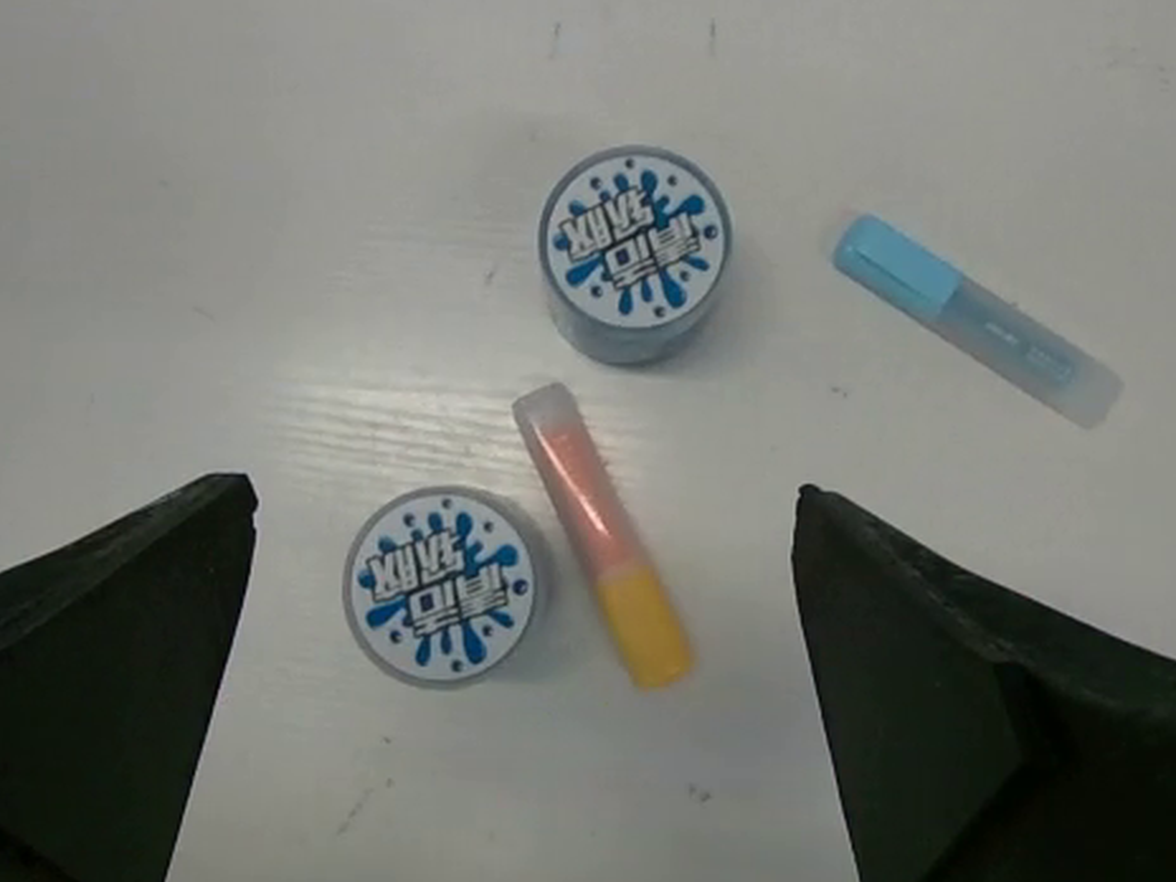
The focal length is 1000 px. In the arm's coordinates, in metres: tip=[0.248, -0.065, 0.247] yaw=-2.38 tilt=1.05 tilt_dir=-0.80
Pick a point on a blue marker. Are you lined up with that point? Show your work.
Blue marker: at (875, 254)
Where the gripper would land if it went straight down: (546, 535)
Offset right in the picture ≈ 0.125 m
Offset up in the picture ≈ 0.106 m
Picture right, in the arm's axes = (cos(yaw), sin(yaw)) = (cos(-2.38), sin(-2.38)) = (-0.724, -0.690)
Picture up, in the arm's axes = (-sin(yaw), cos(yaw)) = (0.690, -0.724)
Move = offset right * picture right + offset up * picture up = 0.125 * (-0.724, -0.690) + 0.106 * (0.690, -0.724) = (-0.017, -0.163) m
New position = tip + move = (0.248, -0.065) + (-0.017, -0.163) = (0.231, -0.228) m
Distance to move = sqrt((-0.017)^2 + (-0.163)^2) = 0.164 m
Lined up (within 0.02 m)? 0.164 >= 0.02, so no
